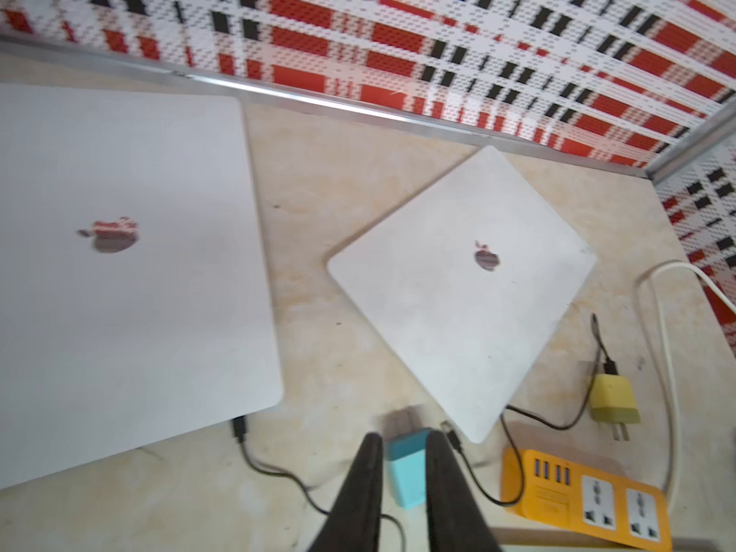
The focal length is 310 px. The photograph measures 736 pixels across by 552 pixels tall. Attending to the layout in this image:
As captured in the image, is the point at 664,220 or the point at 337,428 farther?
the point at 664,220

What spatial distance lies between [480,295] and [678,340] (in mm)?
315

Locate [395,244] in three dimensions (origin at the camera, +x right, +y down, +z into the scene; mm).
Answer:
(30, -31, 324)

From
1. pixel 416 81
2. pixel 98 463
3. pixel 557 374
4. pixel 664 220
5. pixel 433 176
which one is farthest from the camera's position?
pixel 664 220

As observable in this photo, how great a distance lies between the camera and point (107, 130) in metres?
0.30

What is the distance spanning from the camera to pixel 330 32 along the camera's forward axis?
0.38 metres

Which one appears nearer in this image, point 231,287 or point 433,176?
point 231,287

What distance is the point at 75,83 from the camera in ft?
1.08

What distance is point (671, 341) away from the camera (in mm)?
378

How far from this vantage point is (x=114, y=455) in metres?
0.23

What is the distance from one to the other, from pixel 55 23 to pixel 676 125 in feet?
2.84

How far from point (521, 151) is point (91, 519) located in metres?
0.60

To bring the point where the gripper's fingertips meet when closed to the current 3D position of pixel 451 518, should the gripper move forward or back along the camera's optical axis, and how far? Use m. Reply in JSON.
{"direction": "back", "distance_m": 0.033}

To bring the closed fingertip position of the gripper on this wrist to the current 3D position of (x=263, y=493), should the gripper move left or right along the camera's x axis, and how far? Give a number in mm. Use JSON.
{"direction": "left", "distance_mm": 84}

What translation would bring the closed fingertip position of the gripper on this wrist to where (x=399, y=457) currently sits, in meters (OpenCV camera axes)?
(0.015, 0.081, 0.143)

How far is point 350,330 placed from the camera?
0.29m

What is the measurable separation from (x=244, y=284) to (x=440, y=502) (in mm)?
241

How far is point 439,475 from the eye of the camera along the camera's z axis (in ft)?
0.25

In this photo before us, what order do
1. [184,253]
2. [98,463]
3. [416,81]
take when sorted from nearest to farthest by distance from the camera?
1. [98,463]
2. [184,253]
3. [416,81]

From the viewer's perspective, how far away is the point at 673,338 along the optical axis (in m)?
0.38

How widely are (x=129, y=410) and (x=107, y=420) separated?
0.01 m

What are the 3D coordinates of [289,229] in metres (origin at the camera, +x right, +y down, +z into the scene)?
(-0.076, -0.043, 0.318)

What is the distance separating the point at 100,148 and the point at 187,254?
0.12 metres

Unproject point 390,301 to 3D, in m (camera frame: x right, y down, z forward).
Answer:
(0.024, 0.022, 0.300)

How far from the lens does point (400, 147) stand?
39.7 cm

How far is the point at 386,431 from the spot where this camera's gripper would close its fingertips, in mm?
188
